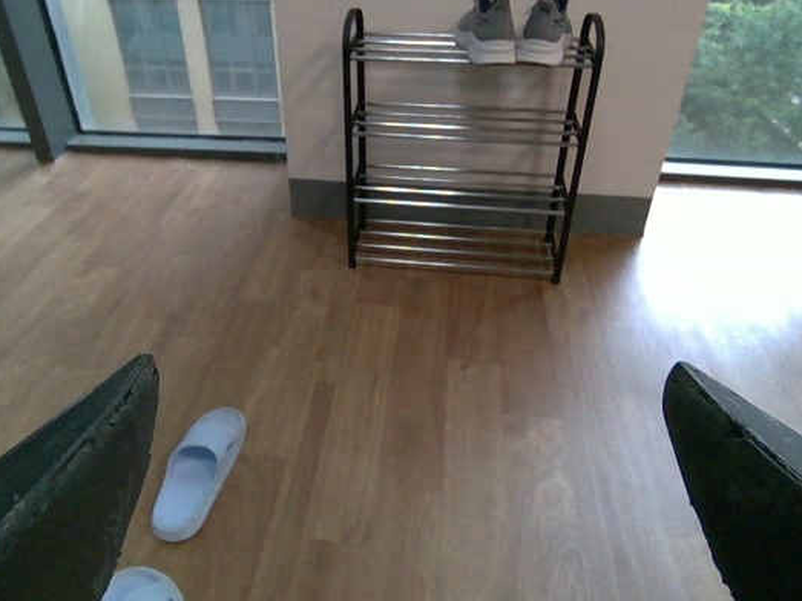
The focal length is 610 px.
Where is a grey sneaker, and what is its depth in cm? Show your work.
Position in the image: (486, 32)
Edges: (457, 28), (512, 28)
Size in the image = 512 - 457 = 55 px
Physical size ≈ 11.1 cm
Distance = focal length · physical size / size in the image = 610 · 11.1 / 55 = 123.1 cm
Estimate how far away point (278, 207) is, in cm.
167.8
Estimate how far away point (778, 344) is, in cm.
120.0
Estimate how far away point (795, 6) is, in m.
1.63
